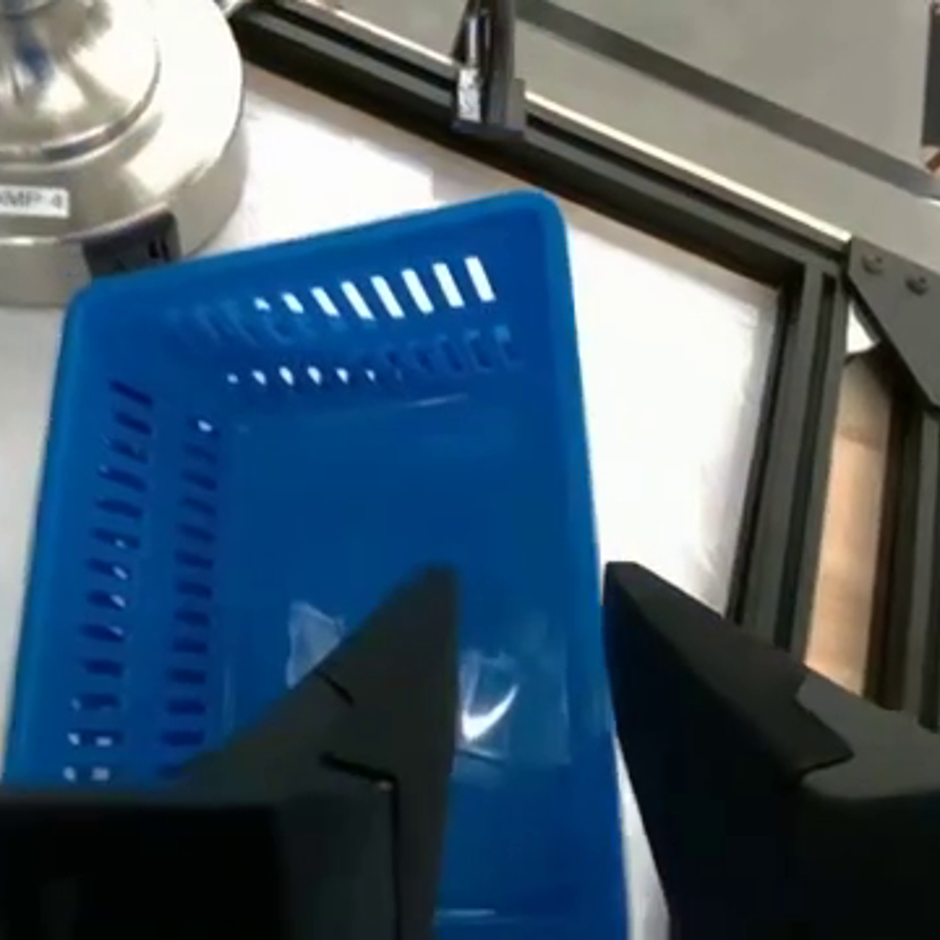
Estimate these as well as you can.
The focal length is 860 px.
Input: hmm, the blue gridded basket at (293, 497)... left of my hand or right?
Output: Left, judging by the image.
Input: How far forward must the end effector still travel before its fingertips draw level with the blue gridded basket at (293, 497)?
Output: Approximately 0.107 m.
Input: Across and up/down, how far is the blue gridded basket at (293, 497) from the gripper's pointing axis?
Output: You'd move 0.056 m left and 0.028 m down.
